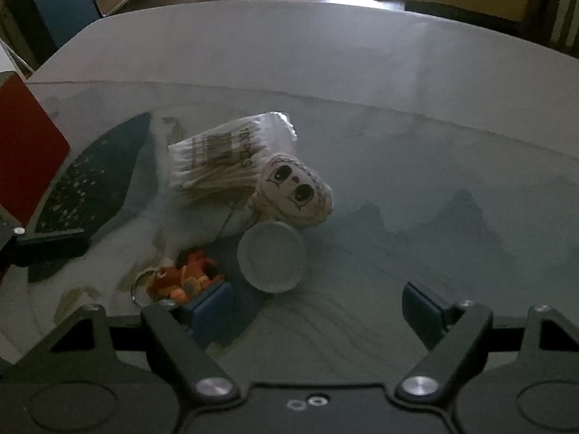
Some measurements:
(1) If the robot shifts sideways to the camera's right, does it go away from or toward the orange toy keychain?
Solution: Away from.
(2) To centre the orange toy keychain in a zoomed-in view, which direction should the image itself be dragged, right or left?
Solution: Right.
